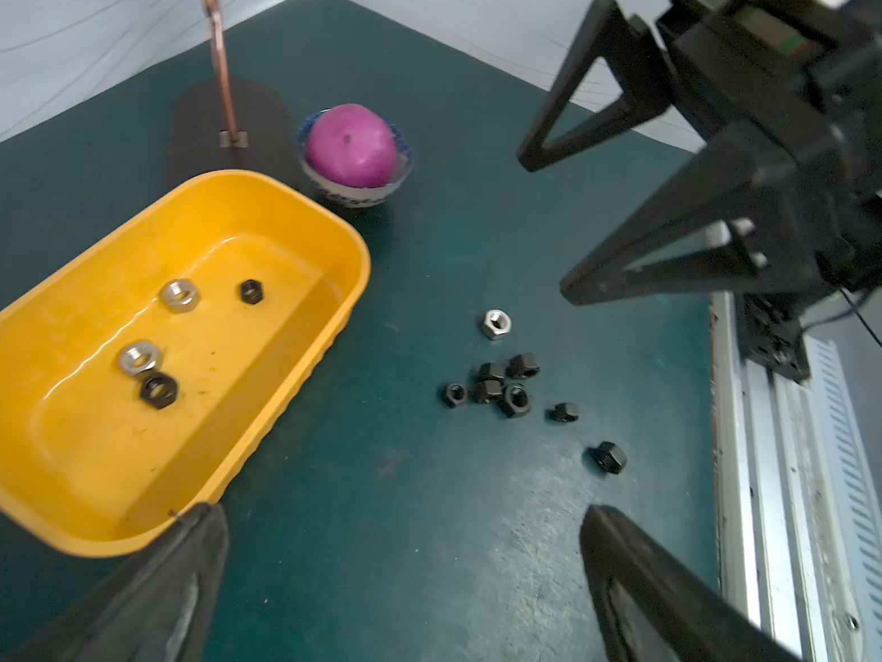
Would a 90 millimetres slot accommodate the storage box at (x=101, y=441) widthwise? (Y/N) -> N
The nuts at (x=150, y=352) — depth (mm)? Roughly is fine. -> 279 millimetres
What's the distance between the storage box at (x=101, y=441) and the nuts at (x=150, y=352) (mm)? Roughly is fine. -> 61 millimetres
How far does the camera sit from the storage box at (x=101, y=441) (mm)? Roughly is fine. -> 250 millimetres
